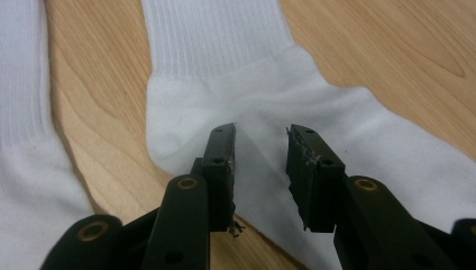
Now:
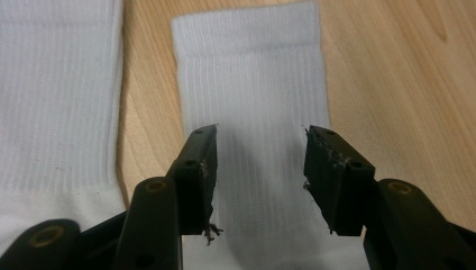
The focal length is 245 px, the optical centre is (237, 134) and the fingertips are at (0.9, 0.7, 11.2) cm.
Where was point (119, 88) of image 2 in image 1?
[46, 41]
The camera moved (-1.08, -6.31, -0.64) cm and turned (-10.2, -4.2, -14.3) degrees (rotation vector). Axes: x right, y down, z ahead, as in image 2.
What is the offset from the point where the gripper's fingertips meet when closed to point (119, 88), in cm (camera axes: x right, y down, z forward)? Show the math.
Same point in image 1: (46, 41)
Lens distortion: small
Without the rotation = (46, 41) rotated by (10.2, 4.2, 14.3) degrees = (90, -53)
Shift in y = -53 − 88 = -141 px
Pixels from centre = -53 − 134 = -187 px
Depth = (focal length × move down − pixels from centre × move ahead) / shift = (245 × (-6.31) − (-187) × (-0.64)) / (-141) = (-1545.95 − 119.68) / (-141) = -1665.63 / (-141) = 11.8 cm
Right of the camera = (x − centre x) × depth / focal length = (119 − 237) × 11.8 / 245 = -5.7 cm
Down from the camera = (y − centre y) × depth / focal length = (88 − 134) × 11.8 / 245 = -2.2 cm
Offset = (right, down, depth) − fingertips = (-5.7, -2.2, 11.8) − (0.9, 0.7, 11.2) = (-6.6, -2.9, 0.6) cm
Between the fingers? no
